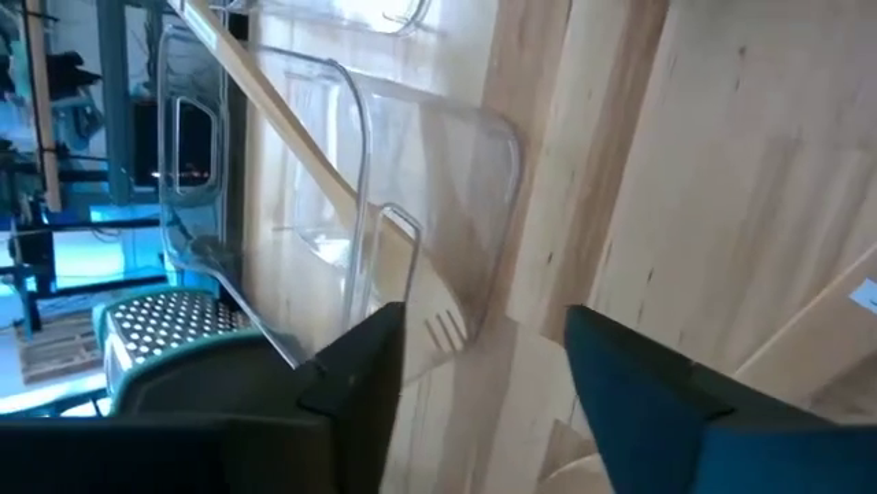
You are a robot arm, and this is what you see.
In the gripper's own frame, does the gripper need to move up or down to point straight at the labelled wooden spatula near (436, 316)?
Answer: down
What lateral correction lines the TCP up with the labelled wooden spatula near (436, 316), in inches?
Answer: left 0.5
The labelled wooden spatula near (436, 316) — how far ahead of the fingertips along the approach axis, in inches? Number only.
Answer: 6.1
